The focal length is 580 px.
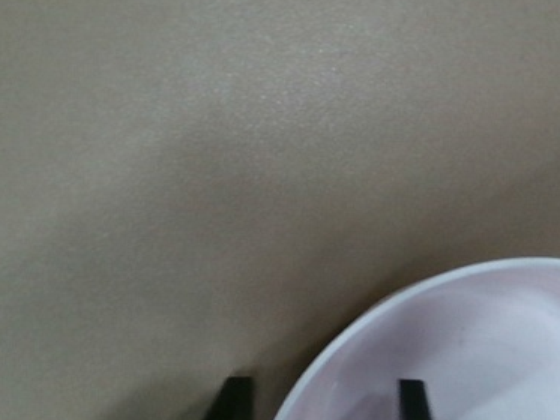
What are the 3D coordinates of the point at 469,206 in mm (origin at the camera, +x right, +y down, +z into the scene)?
(53, -1, 158)

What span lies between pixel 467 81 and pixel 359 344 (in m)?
0.078

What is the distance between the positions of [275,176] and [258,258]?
23mm

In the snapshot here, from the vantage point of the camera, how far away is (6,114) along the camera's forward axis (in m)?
0.162

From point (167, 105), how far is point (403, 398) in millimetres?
98

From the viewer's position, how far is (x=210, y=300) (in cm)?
16.3

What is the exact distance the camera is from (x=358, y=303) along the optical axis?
0.162 metres

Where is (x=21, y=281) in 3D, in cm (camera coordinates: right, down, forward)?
(-6.8, 1.9, 16.5)

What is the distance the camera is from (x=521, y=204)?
157mm

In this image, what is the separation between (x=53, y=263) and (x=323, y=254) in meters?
0.072

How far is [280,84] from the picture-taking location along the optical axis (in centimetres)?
15.8

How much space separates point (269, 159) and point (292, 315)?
0.043 m

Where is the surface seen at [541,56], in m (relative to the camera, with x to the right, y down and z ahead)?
(0.073, -0.043, 0.154)

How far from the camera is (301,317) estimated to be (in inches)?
6.41

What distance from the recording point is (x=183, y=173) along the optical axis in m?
0.161

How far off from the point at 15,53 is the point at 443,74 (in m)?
0.114

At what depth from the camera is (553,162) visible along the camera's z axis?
0.156 meters

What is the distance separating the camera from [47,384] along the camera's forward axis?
167 millimetres
